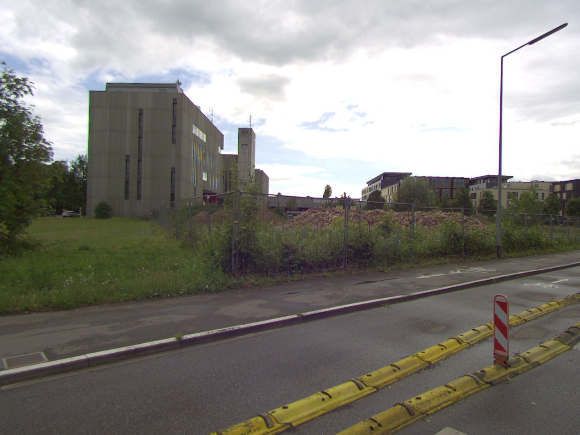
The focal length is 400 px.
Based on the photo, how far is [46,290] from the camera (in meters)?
6.63

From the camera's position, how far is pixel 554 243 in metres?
22.0

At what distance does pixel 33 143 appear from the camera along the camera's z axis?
11.6 m

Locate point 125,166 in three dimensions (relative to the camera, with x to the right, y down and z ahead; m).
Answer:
(-31.07, -9.32, 75.81)

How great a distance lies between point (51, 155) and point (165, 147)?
2548 inches

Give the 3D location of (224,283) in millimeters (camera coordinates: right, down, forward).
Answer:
(-1322, 1282, 8066)

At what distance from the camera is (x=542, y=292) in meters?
8.98

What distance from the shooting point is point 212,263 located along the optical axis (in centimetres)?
943

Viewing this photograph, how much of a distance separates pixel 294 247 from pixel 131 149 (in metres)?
73.2

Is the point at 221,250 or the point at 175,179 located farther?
the point at 175,179

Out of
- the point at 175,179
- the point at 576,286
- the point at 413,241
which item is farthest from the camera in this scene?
the point at 175,179

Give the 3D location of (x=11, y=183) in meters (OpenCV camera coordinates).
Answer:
(-8.32, -0.96, 12.09)

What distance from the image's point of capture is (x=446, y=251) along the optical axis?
47.9 feet

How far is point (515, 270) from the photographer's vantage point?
12.5 meters

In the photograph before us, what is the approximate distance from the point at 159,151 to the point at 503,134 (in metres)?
68.2

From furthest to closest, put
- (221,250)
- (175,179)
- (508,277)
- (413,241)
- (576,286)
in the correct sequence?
(175,179), (413,241), (508,277), (576,286), (221,250)

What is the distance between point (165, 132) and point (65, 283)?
7354 cm

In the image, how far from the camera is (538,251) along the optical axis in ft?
63.5

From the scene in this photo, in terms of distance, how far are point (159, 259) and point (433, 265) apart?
8574mm

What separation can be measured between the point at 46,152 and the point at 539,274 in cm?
1523

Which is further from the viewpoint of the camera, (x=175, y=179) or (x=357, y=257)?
(x=175, y=179)

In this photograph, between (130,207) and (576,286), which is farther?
(130,207)

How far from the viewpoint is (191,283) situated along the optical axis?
25.2 feet
